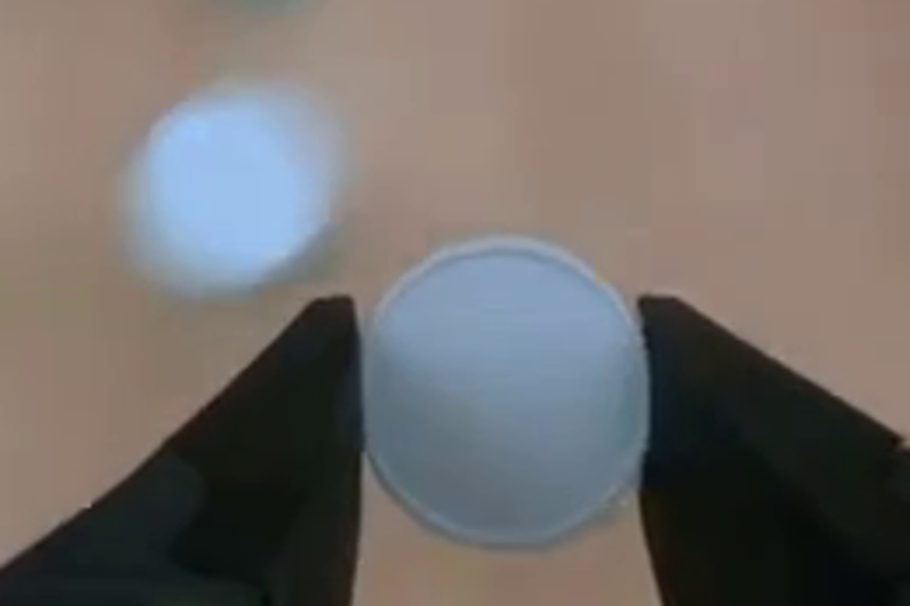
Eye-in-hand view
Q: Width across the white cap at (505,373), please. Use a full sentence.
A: The estimated width of the white cap at (505,373) is 24 millimeters.
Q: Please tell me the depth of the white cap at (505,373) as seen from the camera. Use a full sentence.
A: In this image, the depth of the white cap at (505,373) is roughly 99 millimeters.
